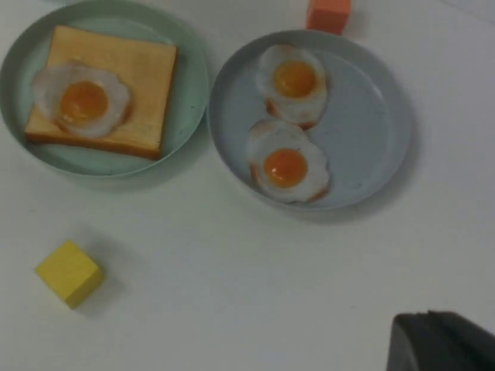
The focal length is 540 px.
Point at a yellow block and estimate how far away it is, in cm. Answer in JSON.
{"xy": [69, 271], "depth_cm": 41.1}
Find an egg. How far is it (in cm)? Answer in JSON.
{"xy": [82, 99], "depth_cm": 47.2}
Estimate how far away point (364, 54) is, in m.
0.53
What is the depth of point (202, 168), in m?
0.49
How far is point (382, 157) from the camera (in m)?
0.51
